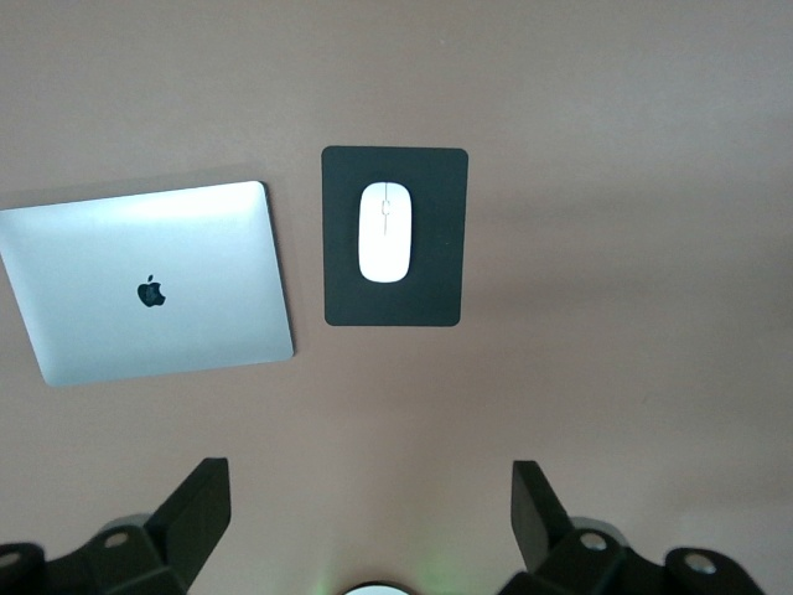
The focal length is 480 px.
(1) Roughly where is the smooth white mouse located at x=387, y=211 relative to the camera, in cm? Use x right, y down, z forward for the axes and give x, y, z.
Solution: -1.5, -10.2, 53.5
(2) Estimate the camera-relative 3D coordinates of the silver laptop. Units: cm. Axes: x right, y down, z forward.
Solution: -27.7, -2.4, 55.4
